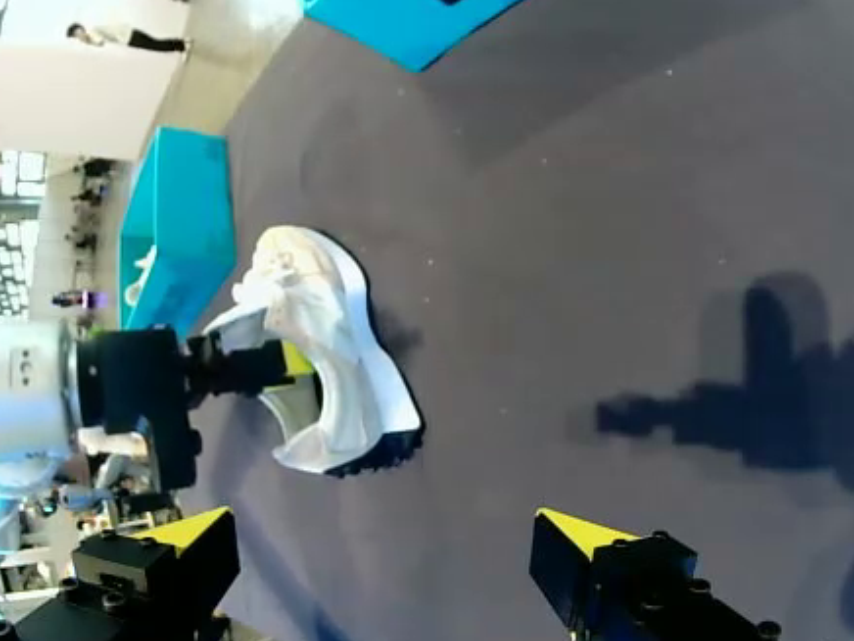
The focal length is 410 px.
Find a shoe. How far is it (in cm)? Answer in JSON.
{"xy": [343, 345], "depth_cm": 36.2}
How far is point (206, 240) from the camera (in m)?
0.586
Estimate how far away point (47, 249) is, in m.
5.472
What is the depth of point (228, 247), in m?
0.612
